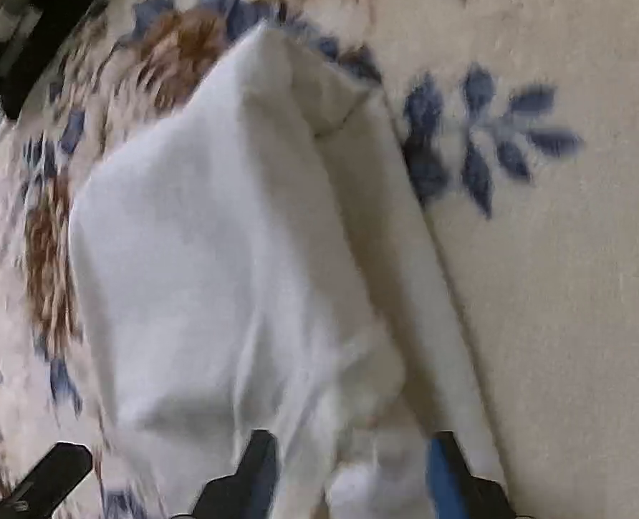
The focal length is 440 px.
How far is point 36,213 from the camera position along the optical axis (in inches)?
14.70

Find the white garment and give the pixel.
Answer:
[226,272]

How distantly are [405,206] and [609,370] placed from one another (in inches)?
3.72

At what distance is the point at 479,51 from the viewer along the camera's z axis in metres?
0.149

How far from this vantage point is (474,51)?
0.150 m

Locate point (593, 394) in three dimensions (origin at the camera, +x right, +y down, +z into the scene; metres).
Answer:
(0.092, 0.042, 0.123)

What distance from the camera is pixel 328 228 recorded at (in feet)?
0.511

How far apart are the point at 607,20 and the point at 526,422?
15.2 cm

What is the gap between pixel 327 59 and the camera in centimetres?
19.1

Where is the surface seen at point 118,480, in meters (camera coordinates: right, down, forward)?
(-0.167, 0.170, 0.298)

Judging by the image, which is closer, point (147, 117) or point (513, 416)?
point (513, 416)

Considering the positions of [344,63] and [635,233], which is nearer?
[635,233]

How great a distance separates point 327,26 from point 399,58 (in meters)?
0.047

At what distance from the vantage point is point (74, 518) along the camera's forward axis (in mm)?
363

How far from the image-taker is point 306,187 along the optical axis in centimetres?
15.7

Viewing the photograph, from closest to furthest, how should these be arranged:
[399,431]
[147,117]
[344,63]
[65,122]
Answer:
[399,431] < [344,63] < [147,117] < [65,122]

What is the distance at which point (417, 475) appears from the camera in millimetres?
150

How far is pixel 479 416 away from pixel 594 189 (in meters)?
0.090
